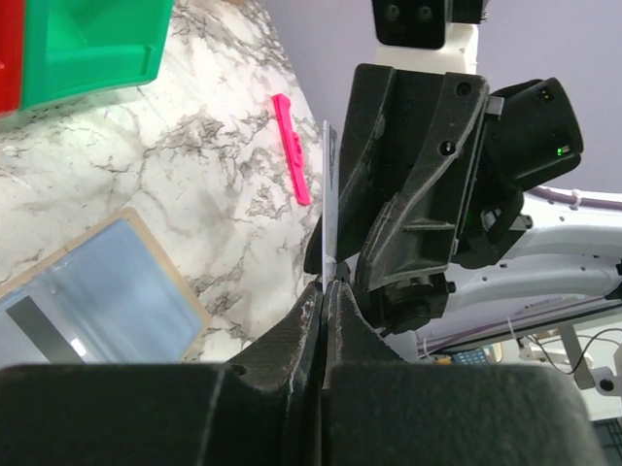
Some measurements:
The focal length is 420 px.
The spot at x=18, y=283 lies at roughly 0.227 m from the camera.
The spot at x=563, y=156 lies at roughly 0.266 m from the camera.
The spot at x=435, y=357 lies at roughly 0.863 m from the camera.
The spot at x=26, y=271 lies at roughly 0.232 m from the camera.
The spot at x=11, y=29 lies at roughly 0.199 m from the camera.
